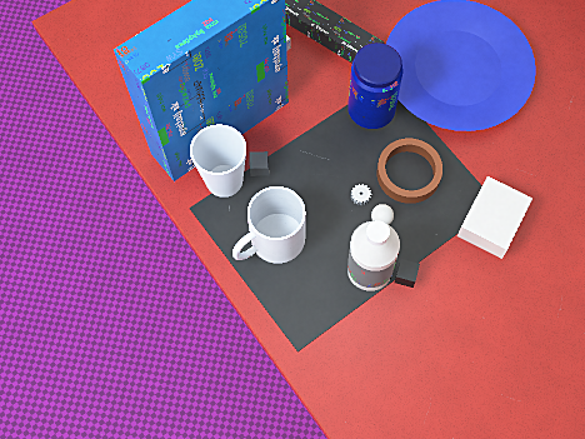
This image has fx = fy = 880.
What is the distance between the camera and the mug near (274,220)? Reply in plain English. Its depth is about 1.30 m.
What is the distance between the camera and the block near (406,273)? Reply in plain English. Its depth is about 1.24 m.
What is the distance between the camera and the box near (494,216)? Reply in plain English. Its depth is about 1.26 m.
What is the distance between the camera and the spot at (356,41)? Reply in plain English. Its depth is about 1.38 m.
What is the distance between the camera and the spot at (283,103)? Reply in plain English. Its depth is about 1.37 m.
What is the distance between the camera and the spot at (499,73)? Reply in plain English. Its depth is about 1.39 m.
